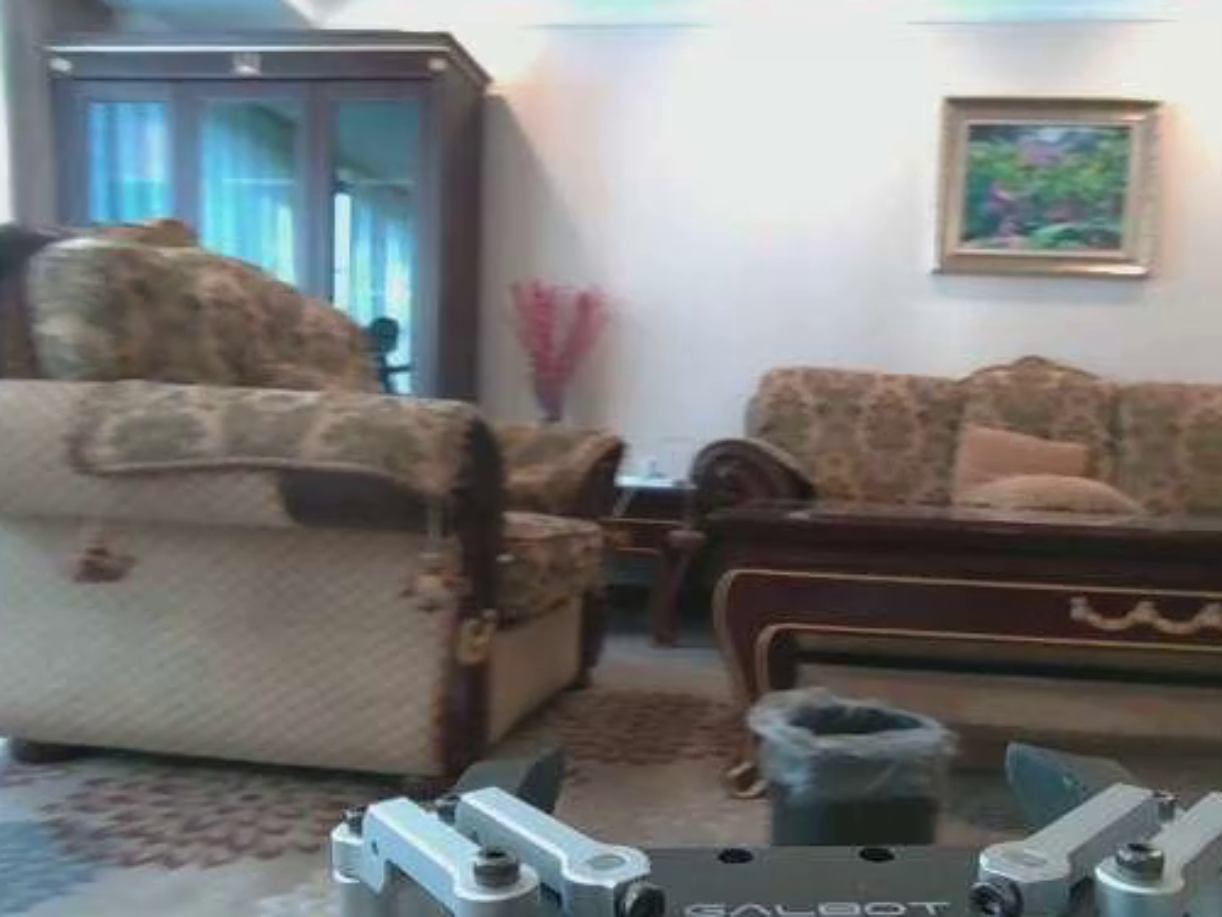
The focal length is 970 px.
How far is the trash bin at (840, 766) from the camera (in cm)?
117.8
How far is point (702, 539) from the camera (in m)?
2.839
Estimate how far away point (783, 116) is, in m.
3.717
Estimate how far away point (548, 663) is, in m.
2.138
